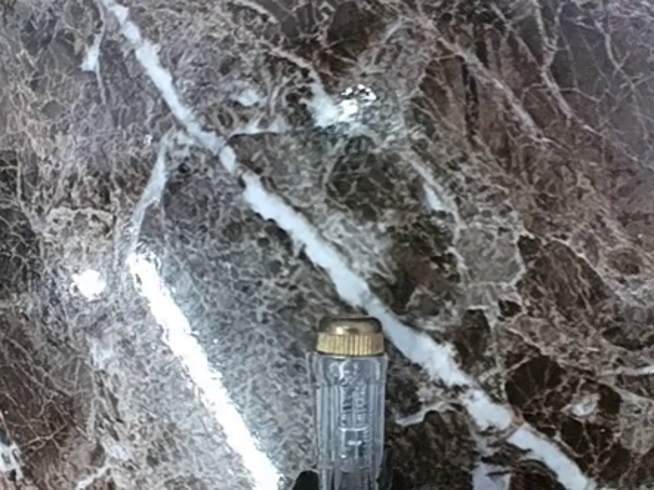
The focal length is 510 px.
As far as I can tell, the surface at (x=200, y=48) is 12.1 cm from the camera.
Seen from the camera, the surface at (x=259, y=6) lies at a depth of 11.9 cm.
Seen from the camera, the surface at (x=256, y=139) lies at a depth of 11.6 cm.
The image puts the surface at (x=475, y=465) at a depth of 10.2 cm.
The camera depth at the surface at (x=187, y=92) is 12.0 cm.
